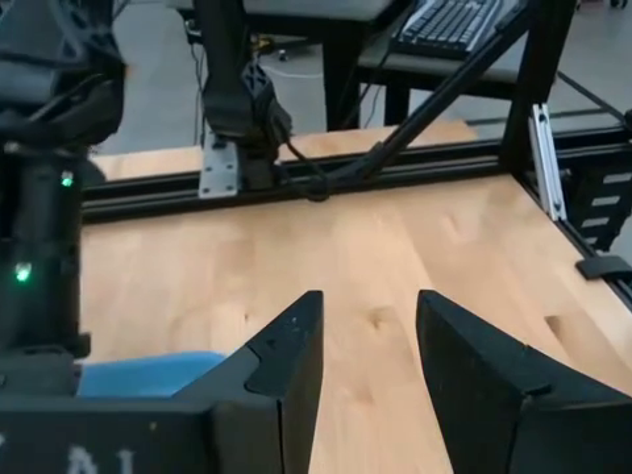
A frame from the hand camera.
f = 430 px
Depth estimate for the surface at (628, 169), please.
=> Approx. 62.1cm.
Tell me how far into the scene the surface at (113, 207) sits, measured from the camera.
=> Approx. 56.8cm.
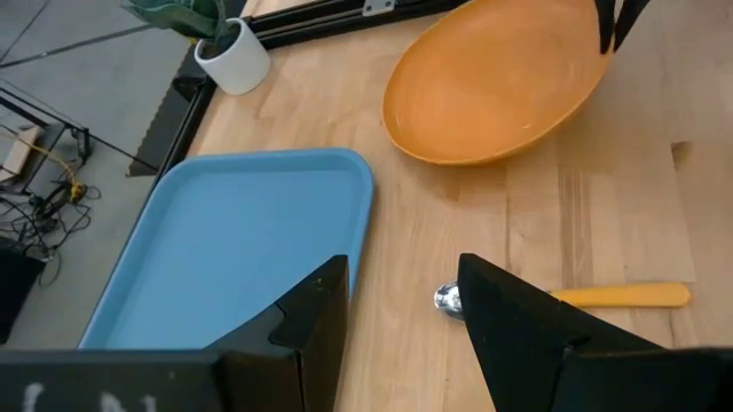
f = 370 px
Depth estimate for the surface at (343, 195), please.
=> Approx. 44.7cm.
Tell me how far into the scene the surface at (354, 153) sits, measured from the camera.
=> Approx. 43.9cm.
